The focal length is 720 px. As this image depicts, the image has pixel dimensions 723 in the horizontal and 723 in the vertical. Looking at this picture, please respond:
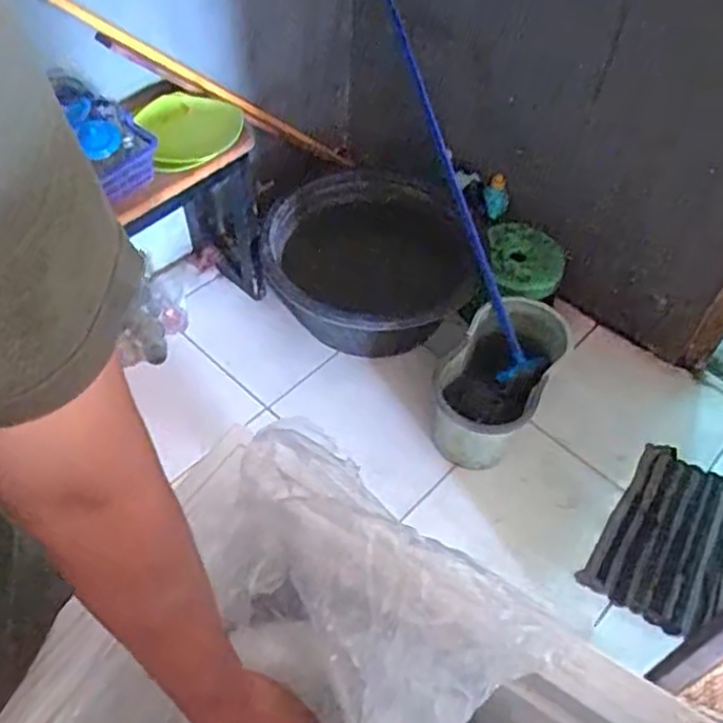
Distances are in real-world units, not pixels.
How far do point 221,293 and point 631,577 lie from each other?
1.142m

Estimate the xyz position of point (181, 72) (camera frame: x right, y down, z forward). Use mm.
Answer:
(-369, -593, 1448)

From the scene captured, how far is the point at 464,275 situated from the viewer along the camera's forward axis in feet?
5.669

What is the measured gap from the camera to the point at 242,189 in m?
1.694

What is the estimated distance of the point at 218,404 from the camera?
66.44 inches

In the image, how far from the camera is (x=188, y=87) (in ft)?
4.802

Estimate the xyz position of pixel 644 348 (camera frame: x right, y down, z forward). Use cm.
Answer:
(68.3, -3.1, 174.7)

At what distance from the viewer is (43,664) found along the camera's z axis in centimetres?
53.2

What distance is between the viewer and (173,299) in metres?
1.749

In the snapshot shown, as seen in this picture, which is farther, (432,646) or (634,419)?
(634,419)

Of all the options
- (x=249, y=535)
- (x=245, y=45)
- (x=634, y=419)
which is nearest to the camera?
(x=249, y=535)

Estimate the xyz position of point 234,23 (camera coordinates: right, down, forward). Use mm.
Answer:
(-311, -824, 1725)

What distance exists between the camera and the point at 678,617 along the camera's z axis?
1354 mm

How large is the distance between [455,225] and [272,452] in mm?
1284

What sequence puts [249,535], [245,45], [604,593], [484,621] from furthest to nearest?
[245,45]
[604,593]
[249,535]
[484,621]

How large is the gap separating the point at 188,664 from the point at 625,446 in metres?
1.308

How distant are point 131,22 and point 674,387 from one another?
153.7cm

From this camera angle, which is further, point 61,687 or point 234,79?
point 234,79

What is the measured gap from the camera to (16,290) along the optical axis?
261mm

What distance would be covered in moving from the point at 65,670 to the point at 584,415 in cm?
132.2

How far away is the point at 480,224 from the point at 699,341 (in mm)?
583

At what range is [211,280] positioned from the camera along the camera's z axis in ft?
6.088

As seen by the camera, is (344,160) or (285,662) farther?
(344,160)
